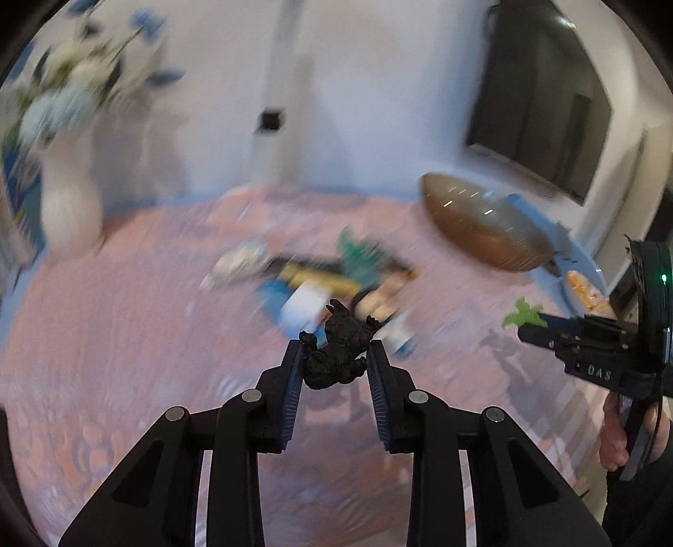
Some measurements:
What depth would a depth sensor at the camera report for the spot at (329, 406)? -> Around 7 inches.
Find the depth of the pink patterned tablecloth seen at (126, 358). -> Around 6 inches.
Tell me the distance from the viewpoint to the spot at (464, 124). -> Around 18 inches.
Which one's nearer, the spot at (290, 241) or the spot at (268, 402)? -> The spot at (268, 402).
Distance from the pink patterned tablecloth seen at (126, 358) to the spot at (490, 328)? -> Around 14 inches.
What's the distance to the spot at (264, 137) from the camera position? -> Around 12 inches.
